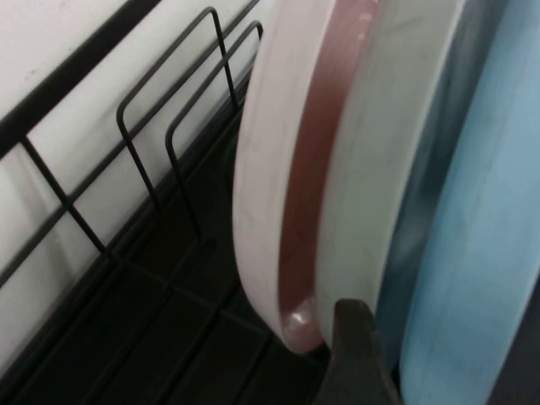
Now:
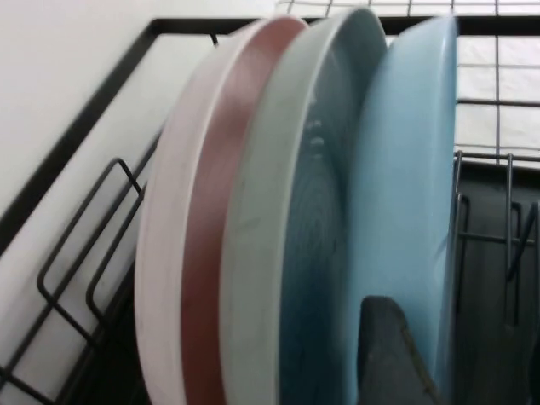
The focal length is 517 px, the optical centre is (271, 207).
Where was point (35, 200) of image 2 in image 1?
[124, 30]
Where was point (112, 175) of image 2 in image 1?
[199, 28]
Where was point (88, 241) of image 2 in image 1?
[164, 94]
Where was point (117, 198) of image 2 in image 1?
[199, 57]
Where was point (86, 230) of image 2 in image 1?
[164, 82]
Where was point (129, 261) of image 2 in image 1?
[196, 130]
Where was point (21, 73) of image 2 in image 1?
out of view
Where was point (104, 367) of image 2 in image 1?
[157, 226]
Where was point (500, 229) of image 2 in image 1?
out of view
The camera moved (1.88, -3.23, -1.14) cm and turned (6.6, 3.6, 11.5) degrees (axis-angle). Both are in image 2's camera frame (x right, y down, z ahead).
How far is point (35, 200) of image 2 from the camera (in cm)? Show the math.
Same point in image 1: (124, 30)
Lens distortion: small
With the camera's turn undone = (124, 30) rotated by (-6.6, -3.6, -11.5) degrees = (67, 126)
Parallax in y = 126 - 200 = -74 px
Pixels from centre = 126 - 207 = -81 px
Depth = (focal length * move down - pixels from centre * move ahead) / parallax = (517 * (-3.23) - (-81) * (-1.14)) / (-74) = (-1669.91 - 92.34) / (-74) = -1762.25 / (-74) = 23.8 cm
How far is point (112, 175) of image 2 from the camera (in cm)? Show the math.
Same point in image 1: (199, 28)
Lens distortion: small
With the camera's turn undone = (199, 28) rotated by (-6.6, -3.6, -11.5) degrees = (141, 111)
Parallax in y = 111 - 175 = -64 px
Pixels from centre = 111 - 207 = -96 px
Depth = (focal length * move down - pixels from centre * move ahead) / parallax = (517 * (-3.23) - (-96) * (-1.14)) / (-64) = (-1669.91 - 109.44) / (-64) = -1779.35 / (-64) = 27.8 cm
